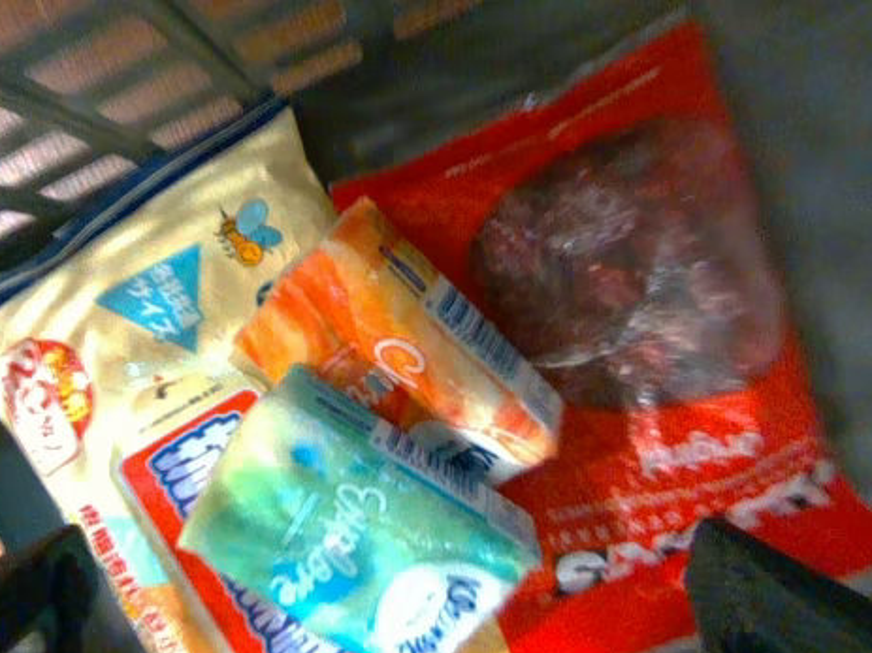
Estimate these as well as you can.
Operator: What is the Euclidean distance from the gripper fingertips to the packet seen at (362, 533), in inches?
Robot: 1.9
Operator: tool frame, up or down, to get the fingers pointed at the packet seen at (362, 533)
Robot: down
